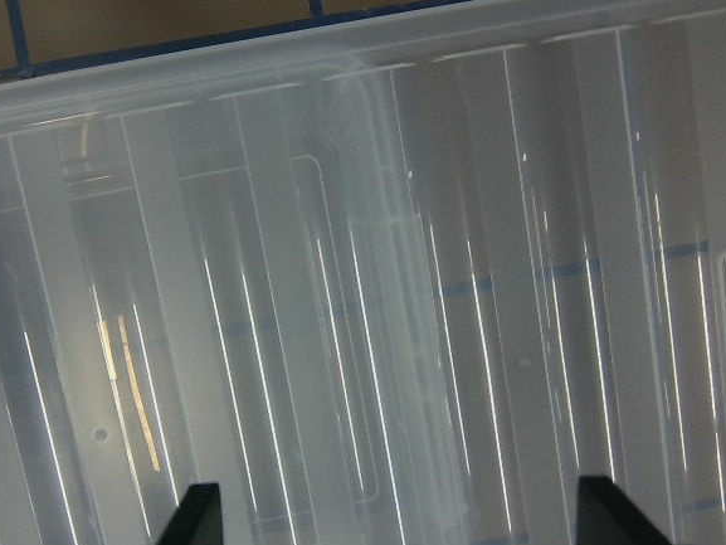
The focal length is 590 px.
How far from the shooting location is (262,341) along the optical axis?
32.9cm

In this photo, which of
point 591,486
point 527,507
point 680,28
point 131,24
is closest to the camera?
point 591,486

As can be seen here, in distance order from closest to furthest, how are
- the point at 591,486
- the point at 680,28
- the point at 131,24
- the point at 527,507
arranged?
the point at 591,486 < the point at 680,28 < the point at 527,507 < the point at 131,24

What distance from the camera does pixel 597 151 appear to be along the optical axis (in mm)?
322

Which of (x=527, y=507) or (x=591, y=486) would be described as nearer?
(x=591, y=486)

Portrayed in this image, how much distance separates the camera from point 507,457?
1.114 feet

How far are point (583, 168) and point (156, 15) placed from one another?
1.163ft

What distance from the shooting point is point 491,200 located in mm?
324

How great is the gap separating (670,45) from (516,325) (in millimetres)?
169

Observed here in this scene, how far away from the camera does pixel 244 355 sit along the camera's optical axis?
32.9 cm

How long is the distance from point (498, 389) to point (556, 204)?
4.28 inches

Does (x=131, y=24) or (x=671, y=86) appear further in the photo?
(x=131, y=24)

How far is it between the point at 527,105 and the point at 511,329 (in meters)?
0.123

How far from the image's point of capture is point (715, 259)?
0.327 meters

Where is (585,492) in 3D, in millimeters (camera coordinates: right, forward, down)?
(53, 140, 53)

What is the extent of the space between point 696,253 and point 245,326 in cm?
25.4

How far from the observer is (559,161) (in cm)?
32.2

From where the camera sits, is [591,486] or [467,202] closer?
[591,486]

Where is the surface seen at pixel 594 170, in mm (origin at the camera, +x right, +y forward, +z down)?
(126, 323, -56)

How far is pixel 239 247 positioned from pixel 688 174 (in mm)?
249

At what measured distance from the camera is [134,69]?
28.3 cm

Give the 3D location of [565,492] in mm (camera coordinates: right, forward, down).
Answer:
(118, 342, 129)

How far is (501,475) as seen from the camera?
0.341 meters
